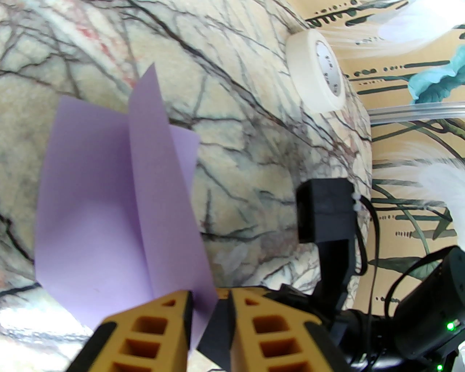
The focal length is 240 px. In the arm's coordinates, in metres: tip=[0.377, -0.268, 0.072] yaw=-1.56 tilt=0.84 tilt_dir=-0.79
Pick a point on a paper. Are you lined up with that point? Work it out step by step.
Paper: pixel (92, 265)
Where the gripper would land if lowered vertically: (135, 259)
Gap right in the image ≈ -0.028 m
Gap up in the image ≈ -0.001 m
Image right, in the arm's axes = (cos(yaw), sin(yaw)) = (cos(-1.56), sin(-1.56)) = (0.011, -1.000)
Image up, in the arm's axes = (-sin(yaw), cos(yaw)) = (1.000, 0.011)
Move = gap right × image right + gap up × image up = -0.028 × (0.011, -1.000) + (-0.001) × (1.000, 0.011) = (-0.001, 0.028) m
Goal = tip + move = (0.377, -0.268) + (-0.001, 0.028) = (0.376, -0.240) m
Distance to move = √((-0.001)² + 0.028²) = 0.028 m
Lined up (within 0.02 m)? 0.028 ≥ 0.02, so no
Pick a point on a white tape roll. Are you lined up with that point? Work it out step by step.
White tape roll: pixel (317, 78)
Where the gripper would land if lowered vertically: (135, 259)
Gap right in the image ≈ 0.188 m
Gap up in the image ≈ 0.173 m
Image right, in the arm's axes = (cos(yaw), sin(yaw)) = (cos(-1.56), sin(-1.56)) = (0.011, -1.000)
Image up, in the arm's axes = (-sin(yaw), cos(yaw)) = (1.000, 0.011)
Move = gap right × image right + gap up × image up = 0.188 × (0.011, -1.000) + 0.173 × (1.000, 0.011) = (0.175, -0.186) m
Goal = tip + move = (0.377, -0.268) + (0.175, -0.186) = (0.552, -0.454) m
Distance to move = √(0.175² + (-0.186)²) = 0.255 m
Lined up (within 0.02 m)? 0.255 ≥ 0.02, so no
